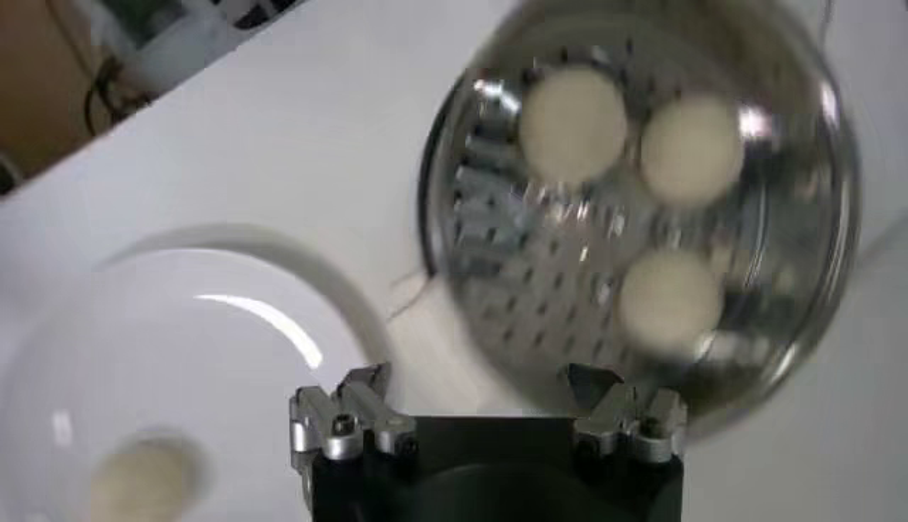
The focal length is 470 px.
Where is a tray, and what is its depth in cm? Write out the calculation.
Pixel: (542, 273)
Edge pixels: (422, 217), (857, 217)
Apparent size = 857 - 422 = 435 px
Actual size ~ 29.1 cm
Depth = focal length * actual size / apparent size = 470 * 29.1 / 435 = 31.4 cm
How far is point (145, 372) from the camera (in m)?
0.42
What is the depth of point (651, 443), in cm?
14.4
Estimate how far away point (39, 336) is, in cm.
38.9
